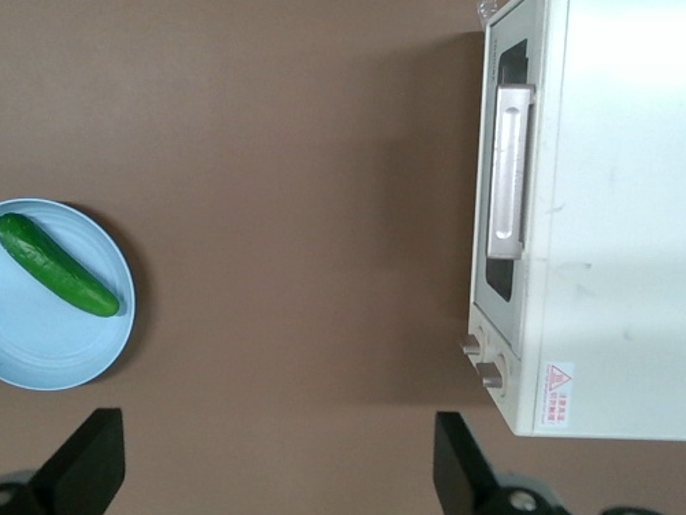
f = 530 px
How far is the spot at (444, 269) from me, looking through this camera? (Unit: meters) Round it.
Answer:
0.62 meters.
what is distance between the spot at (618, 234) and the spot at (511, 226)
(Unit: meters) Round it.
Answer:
0.08 meters.
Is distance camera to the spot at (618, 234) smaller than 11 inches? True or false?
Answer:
False.
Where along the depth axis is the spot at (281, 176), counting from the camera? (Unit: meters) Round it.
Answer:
0.59 meters.
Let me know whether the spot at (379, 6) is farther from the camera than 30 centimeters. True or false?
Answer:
True.
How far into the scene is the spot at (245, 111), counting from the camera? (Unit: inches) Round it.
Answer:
23 inches.
